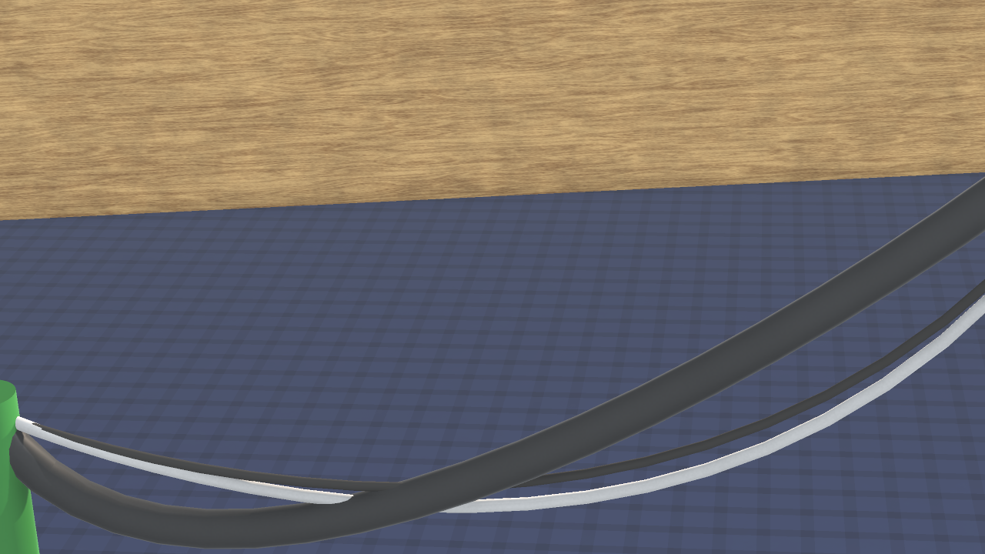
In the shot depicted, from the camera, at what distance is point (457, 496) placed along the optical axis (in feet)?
1.933

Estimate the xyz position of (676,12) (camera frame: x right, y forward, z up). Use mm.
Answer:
(336, 3585, 485)

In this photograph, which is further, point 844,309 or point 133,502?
point 133,502

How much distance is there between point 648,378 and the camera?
293.1cm

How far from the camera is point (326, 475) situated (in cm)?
268.5

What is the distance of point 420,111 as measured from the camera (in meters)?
3.639

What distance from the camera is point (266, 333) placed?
3.144 m

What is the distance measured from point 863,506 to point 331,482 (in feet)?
6.672

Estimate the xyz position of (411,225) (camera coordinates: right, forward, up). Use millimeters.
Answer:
(-148, 3576, 94)

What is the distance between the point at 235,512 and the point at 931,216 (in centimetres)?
22.9

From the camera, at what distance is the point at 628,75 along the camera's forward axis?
3.627m

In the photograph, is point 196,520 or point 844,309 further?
point 196,520

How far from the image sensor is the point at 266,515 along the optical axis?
0.602m

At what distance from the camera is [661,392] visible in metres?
0.571

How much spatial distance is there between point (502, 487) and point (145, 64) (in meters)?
3.098

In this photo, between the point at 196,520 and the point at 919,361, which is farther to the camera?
the point at 196,520

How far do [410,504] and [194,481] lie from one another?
6.8cm

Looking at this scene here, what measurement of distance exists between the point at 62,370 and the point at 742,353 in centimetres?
259.0

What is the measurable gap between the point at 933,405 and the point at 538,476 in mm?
2311

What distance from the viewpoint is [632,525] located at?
8.283ft

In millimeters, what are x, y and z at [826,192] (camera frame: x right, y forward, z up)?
(625, 3653, 157)
